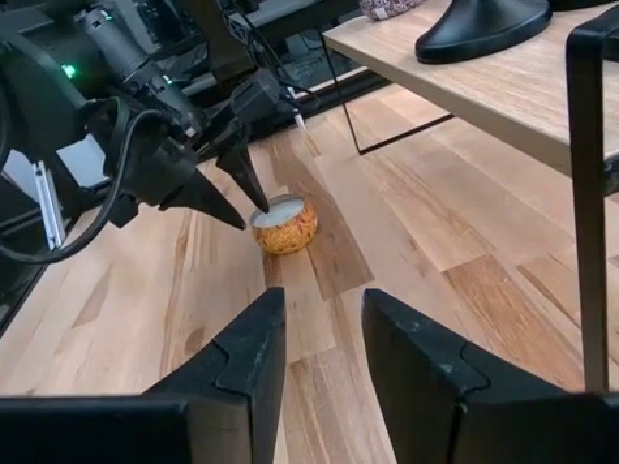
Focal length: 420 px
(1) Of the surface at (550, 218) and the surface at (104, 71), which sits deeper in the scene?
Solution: The surface at (550, 218).
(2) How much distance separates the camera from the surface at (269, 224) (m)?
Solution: About 0.387 m.
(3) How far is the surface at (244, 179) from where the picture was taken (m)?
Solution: About 0.358 m.
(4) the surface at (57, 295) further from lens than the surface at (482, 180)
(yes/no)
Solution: Yes.
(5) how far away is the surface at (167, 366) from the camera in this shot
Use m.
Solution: About 0.331 m.
